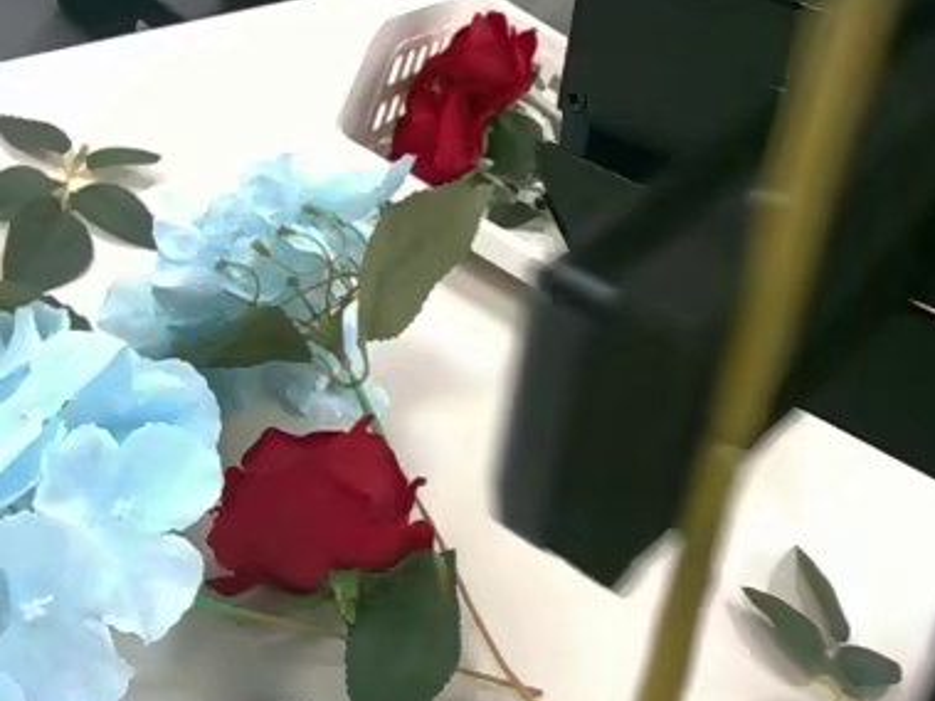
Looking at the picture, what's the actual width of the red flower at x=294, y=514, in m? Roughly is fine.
0.08 meters.
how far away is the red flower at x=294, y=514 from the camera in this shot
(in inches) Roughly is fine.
14 inches.
